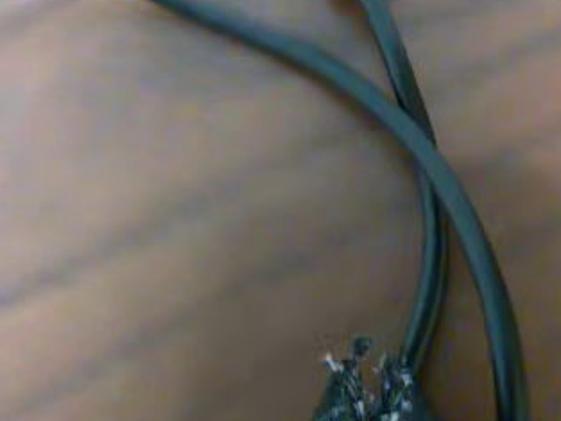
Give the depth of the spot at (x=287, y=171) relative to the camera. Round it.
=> Close to 0.12 m.
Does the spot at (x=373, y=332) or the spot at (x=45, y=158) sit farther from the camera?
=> The spot at (x=45, y=158) is further.
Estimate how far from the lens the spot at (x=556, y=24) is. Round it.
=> About 0.11 m.
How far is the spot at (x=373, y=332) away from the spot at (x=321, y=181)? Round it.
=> Around 0.03 m, point to point.
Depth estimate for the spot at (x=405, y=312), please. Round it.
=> Somewhere near 0.11 m.
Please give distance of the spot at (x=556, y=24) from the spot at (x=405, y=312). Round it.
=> Best guess: 0.07 m.
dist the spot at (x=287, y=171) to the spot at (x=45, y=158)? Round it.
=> Straight line: 0.06 m.
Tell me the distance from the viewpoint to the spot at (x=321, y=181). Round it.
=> That's 0.12 m.
